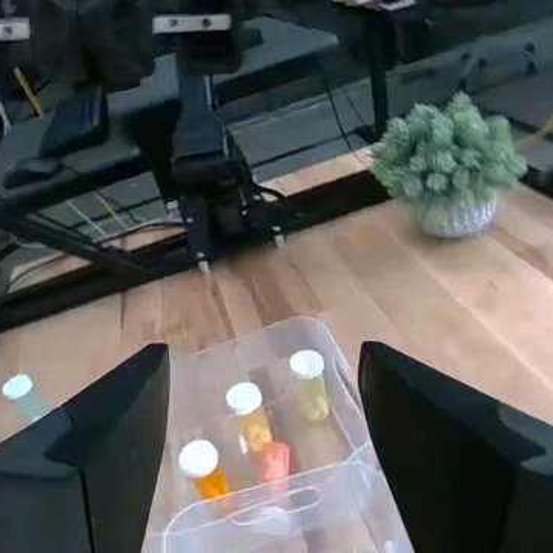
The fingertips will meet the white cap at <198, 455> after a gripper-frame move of 1.1 inches left, 7.2 inches down and 7.3 inches forward.
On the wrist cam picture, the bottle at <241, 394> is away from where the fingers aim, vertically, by 6.4 inches down.
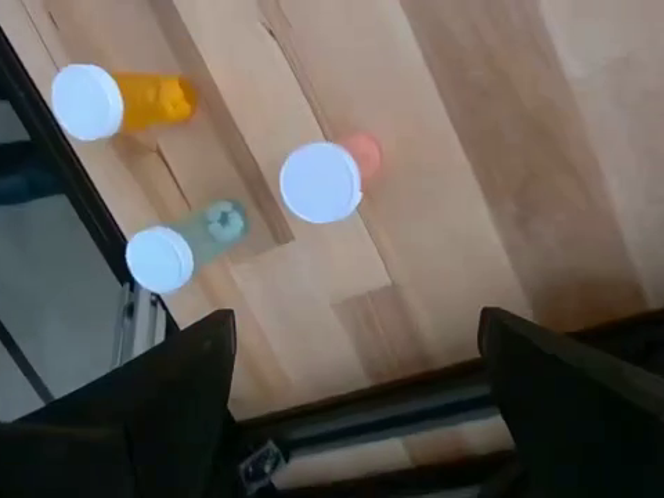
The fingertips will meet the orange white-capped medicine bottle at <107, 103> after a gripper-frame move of 3.4 inches left, 1.9 inches up and 2.8 inches forward.
